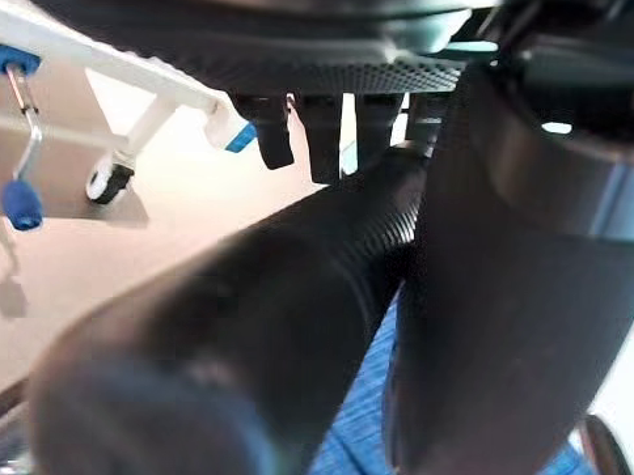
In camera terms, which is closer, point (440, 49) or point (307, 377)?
point (307, 377)

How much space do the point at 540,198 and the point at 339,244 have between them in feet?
0.109

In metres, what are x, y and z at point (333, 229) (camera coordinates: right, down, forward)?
(0.003, -0.001, 0.072)

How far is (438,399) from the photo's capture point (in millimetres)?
70

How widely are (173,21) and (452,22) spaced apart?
42mm

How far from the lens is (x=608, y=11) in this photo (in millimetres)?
48

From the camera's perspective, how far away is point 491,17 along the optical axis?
61 millimetres

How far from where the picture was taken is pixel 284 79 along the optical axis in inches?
3.48

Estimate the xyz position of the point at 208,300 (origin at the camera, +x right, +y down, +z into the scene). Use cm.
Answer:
(-1.3, 0.8, 5.0)

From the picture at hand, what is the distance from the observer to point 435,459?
74 millimetres

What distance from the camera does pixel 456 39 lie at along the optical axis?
2.86 inches

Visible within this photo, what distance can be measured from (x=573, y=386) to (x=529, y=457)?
17 mm

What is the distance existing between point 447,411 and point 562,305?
2.9 centimetres

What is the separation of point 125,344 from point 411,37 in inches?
2.39

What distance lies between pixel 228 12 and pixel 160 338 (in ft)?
0.150

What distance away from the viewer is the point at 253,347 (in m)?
0.048

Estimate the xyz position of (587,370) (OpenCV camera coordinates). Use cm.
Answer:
(4.1, 2.0, 5.7)

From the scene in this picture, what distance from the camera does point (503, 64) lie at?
0.053 meters

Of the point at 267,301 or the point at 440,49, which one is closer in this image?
the point at 267,301

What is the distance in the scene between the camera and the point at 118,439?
0.044 meters

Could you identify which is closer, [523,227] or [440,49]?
[523,227]
